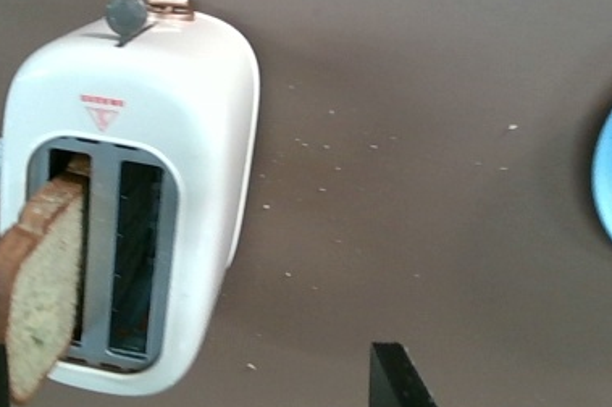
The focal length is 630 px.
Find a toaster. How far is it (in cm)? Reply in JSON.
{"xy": [194, 133], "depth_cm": 33.2}
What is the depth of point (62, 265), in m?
0.35
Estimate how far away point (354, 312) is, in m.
0.53
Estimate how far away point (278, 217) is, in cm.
51.7
